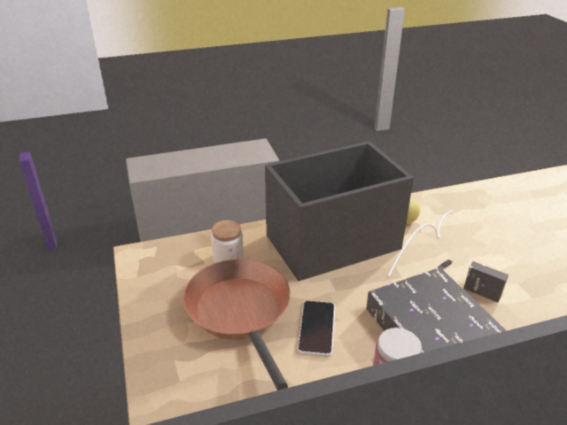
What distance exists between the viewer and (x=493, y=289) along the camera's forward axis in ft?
4.106

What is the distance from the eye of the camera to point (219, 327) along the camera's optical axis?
1.194m

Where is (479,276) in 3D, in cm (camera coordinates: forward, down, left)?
(125.5, 14.8, -45.2)

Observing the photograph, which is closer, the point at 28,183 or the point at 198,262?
the point at 198,262

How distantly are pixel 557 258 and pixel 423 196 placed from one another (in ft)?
1.320

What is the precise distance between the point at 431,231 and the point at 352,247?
0.280 meters

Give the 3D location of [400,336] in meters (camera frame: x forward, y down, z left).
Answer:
(1.009, 0.229, -0.218)

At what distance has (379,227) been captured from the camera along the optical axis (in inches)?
52.68

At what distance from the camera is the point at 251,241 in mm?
1446

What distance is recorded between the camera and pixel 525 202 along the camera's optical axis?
62.90 inches

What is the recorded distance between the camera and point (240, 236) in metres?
1.330

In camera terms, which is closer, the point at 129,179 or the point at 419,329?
the point at 419,329

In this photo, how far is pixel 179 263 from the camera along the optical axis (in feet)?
4.505

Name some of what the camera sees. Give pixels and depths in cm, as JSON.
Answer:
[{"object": "phone", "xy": [316, 328], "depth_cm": 118.5}, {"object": "jar", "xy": [227, 241], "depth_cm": 130.7}, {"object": "box", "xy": [485, 282], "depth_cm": 125.2}, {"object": "pan", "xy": [239, 304], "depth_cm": 125.2}]

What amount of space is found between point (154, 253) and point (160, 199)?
123.7 cm

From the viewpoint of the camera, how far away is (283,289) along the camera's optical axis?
1.254 m

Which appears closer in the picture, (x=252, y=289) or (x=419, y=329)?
(x=419, y=329)

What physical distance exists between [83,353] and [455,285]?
1.698 metres
